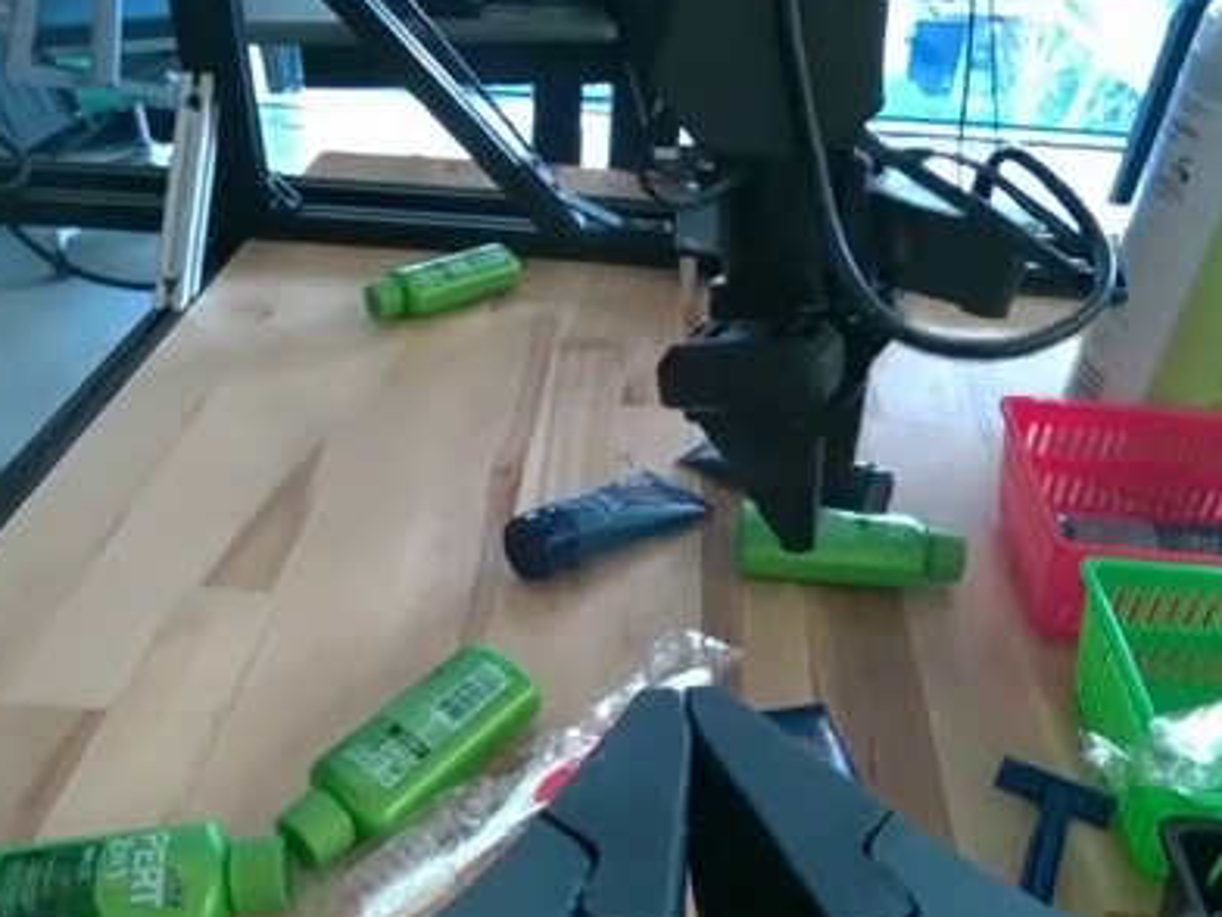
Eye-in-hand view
I'm curious, is the green bottle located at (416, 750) narrower than 0.02 m? Return JSON.
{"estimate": false}

To get the cap located at (319, 831) to the green basket located at (1198, 631), which way does it have to go in the frame: down or up? Return JSON.
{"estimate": "up"}

Horizontal direction for moving the green basket located at (1198, 631) to the cap located at (319, 831)? (left/right)
Return JSON.
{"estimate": "left"}

